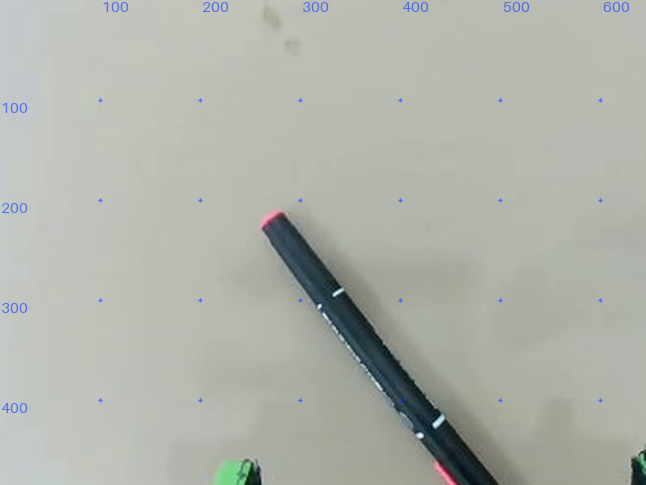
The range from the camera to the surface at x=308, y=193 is 22.3 centimetres.
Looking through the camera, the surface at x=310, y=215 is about 22.2 centimetres away.
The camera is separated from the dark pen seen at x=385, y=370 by 20.5 centimetres.
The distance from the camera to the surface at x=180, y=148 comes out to 23.4 centimetres.
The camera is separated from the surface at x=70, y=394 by 24.2 centimetres.
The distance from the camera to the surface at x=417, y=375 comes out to 21.2 centimetres.
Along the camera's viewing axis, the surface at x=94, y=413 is 24.0 centimetres out.
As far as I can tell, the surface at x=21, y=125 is 25.1 centimetres from the camera.
